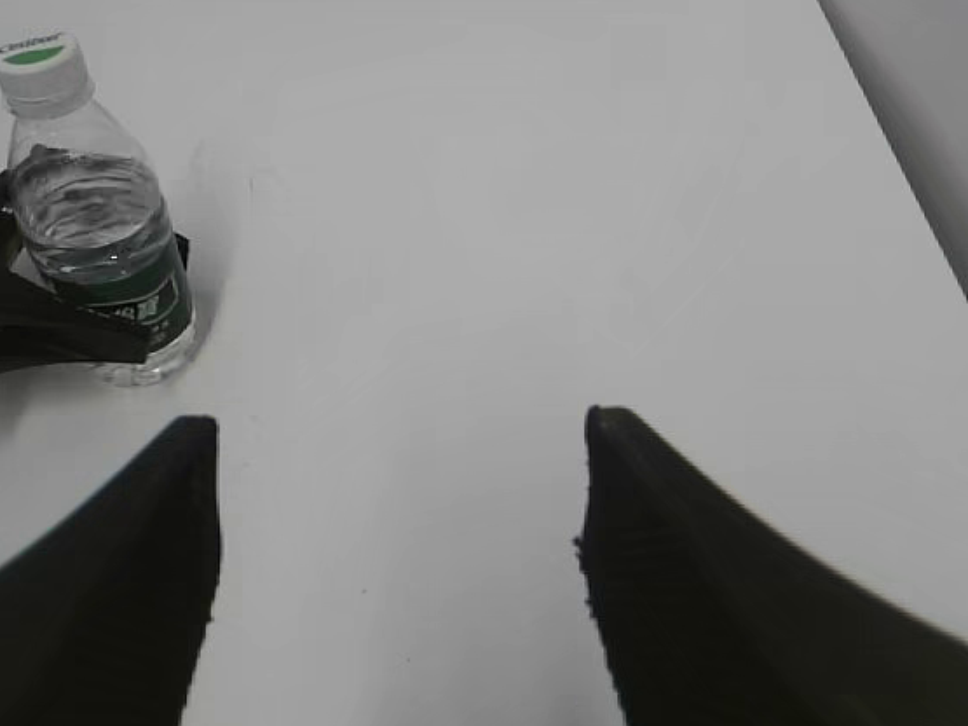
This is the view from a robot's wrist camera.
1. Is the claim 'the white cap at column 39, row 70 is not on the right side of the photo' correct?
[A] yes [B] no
A
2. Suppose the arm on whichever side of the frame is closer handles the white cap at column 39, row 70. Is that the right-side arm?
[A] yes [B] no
B
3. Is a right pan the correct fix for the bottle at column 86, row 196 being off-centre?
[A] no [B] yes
A
